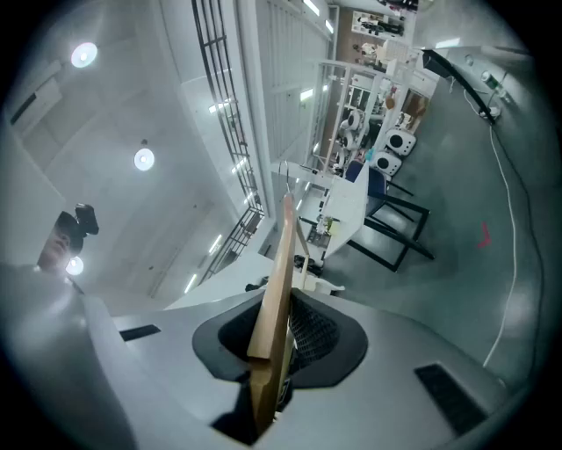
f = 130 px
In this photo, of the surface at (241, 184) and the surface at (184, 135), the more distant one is the surface at (241, 184).
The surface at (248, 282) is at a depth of 2.6 m.
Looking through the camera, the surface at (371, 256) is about 1.1 m away.
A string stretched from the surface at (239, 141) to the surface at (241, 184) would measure 1.7 m.
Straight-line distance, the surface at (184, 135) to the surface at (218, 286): 4.2 m.
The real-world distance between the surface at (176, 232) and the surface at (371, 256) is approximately 6.4 m.
